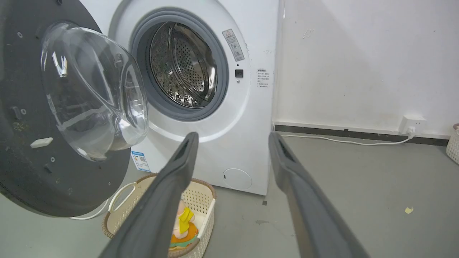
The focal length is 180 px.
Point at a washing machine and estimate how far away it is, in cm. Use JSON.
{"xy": [222, 92], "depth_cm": 52.9}
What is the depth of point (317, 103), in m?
0.966
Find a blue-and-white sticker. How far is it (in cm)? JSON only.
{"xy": [139, 158], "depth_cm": 78.3}
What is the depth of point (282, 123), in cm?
107.6
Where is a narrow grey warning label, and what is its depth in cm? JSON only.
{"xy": [228, 34], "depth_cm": 44.7}
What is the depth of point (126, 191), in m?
0.750
